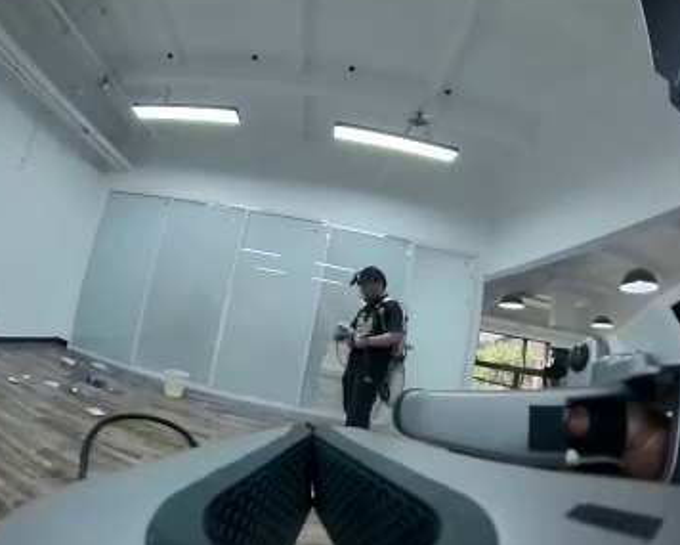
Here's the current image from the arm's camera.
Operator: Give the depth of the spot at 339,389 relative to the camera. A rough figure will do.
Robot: 3.4 m.
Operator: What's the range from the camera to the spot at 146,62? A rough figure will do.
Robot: 2.8 m.
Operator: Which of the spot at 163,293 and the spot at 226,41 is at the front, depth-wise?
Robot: The spot at 226,41.
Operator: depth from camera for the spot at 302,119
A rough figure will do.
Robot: 3.5 m.
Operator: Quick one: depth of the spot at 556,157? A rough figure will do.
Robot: 2.7 m.
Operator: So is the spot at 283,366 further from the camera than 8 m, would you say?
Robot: No.
